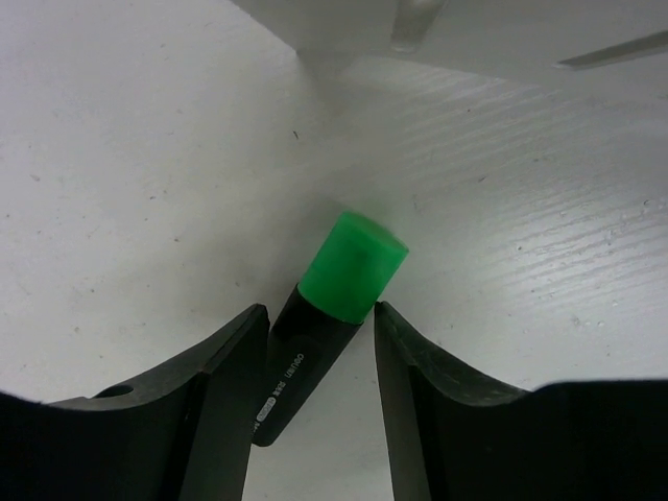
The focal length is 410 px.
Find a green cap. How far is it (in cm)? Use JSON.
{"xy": [350, 266], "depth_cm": 13.0}
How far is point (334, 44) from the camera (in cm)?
12.3
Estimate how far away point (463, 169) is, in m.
0.134
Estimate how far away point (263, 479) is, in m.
0.194
